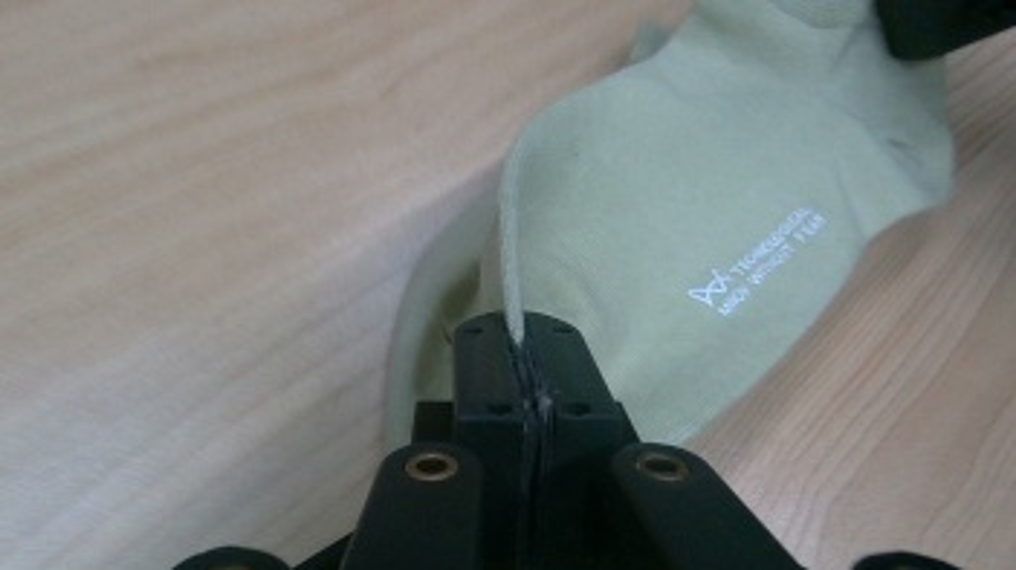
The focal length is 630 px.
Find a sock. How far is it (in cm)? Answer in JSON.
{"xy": [707, 218], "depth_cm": 14.8}
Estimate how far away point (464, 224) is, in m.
0.176
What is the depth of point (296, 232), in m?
0.168
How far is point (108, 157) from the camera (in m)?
0.169
